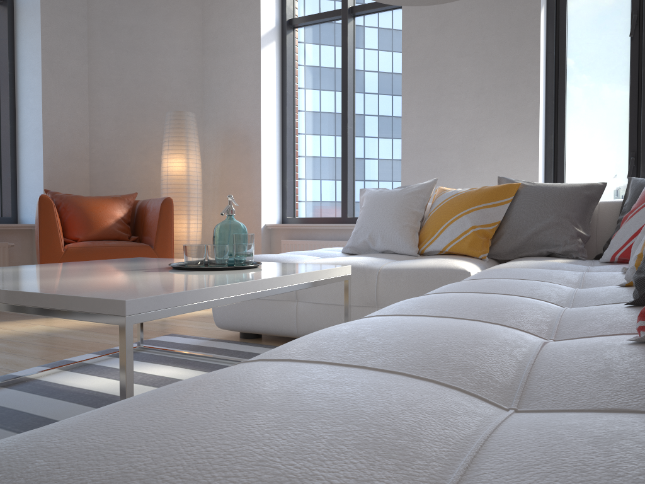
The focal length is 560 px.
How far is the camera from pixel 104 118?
16.3 ft

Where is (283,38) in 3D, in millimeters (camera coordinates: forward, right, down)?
(5175, -359, -1888)

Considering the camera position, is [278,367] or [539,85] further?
[539,85]

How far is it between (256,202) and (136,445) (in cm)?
459

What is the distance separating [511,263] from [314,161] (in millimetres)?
3120

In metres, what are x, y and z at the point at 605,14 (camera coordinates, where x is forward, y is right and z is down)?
(4.05, 2.05, -1.65)

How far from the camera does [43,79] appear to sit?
4.53 metres

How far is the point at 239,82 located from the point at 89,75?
1308mm

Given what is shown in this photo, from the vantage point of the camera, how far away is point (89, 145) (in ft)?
16.2

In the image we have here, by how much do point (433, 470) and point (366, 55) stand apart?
4880mm

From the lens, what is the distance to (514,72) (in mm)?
3911

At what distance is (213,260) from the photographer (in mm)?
1884

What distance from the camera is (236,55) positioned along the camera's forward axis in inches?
197

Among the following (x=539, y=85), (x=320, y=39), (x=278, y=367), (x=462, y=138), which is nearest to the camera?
(x=278, y=367)

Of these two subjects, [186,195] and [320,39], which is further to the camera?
[320,39]

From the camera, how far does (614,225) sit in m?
2.80

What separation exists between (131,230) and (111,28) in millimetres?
1881

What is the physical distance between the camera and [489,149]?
401cm

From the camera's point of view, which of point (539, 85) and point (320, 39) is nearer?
point (539, 85)

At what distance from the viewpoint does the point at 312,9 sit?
5.16m

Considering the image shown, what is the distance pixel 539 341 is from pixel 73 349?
2388 mm

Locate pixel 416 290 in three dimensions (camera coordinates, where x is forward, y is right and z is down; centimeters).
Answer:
(237, 40, 21)

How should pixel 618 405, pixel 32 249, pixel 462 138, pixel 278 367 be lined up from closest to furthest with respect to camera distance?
pixel 618 405
pixel 278 367
pixel 462 138
pixel 32 249
